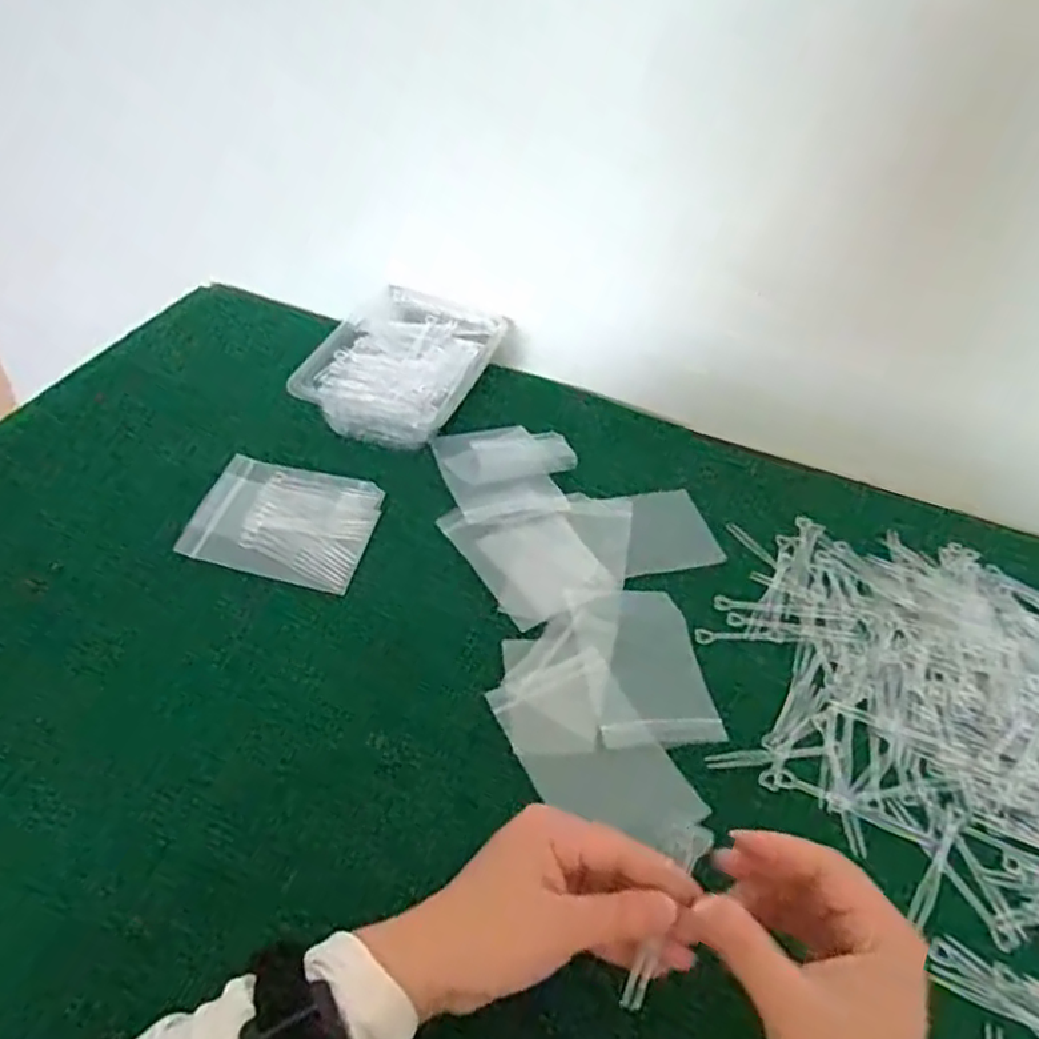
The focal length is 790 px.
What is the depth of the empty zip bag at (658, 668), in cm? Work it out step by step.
Edges: (626, 590), (667, 747)
Actual size ~ 10.4 cm
Size in the image = sqrt((667 - 626)**2 + (747 - 590)**2) = 162 px
Distance = focal length * actual size / size in the image = 790 * 10.4 / 162 = 50.7 cm
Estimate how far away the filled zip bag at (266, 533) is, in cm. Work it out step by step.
Edges: (201, 501), (369, 542)
Actual size ~ 12.5 cm
Size in the image = sqrt((369 - 201)**2 + (542 - 501)**2) = 173 px
Distance = focal length * actual size / size in the image = 790 * 12.5 / 173 = 57.1 cm
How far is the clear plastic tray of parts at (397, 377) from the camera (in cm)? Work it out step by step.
Edges: (454, 302), (341, 436)
Actual size ~ 15.1 cm
Size in the image = sqrt((454 - 341)**2 + (436 - 302)**2) = 175 px
Distance = focal length * actual size / size in the image = 790 * 15.1 / 175 = 68.2 cm
